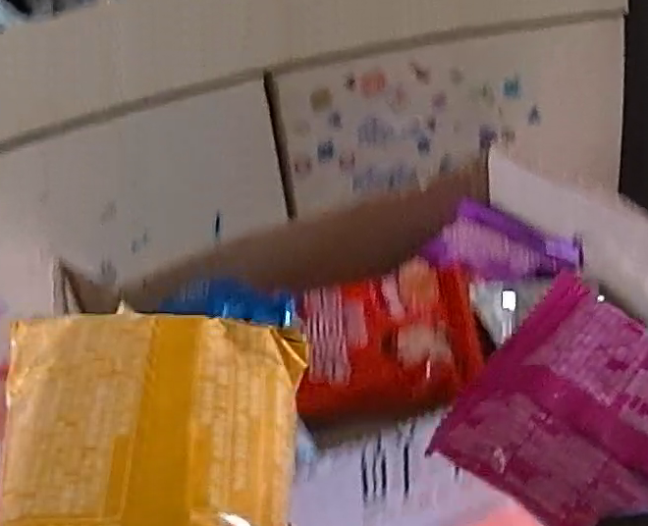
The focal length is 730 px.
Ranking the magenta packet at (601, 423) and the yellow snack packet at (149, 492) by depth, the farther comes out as the magenta packet.
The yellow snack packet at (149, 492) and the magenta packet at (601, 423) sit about one hundred nine millimetres from each other.
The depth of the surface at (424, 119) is four hundred forty-two millimetres.
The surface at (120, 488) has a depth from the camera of one hundred nine millimetres.
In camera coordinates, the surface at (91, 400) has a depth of one hundred twenty-seven millimetres.
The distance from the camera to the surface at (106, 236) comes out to three hundred ninety-eight millimetres.
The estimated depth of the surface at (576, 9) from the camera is four hundred forty-seven millimetres.
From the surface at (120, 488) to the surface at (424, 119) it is three hundred sixty-eight millimetres.
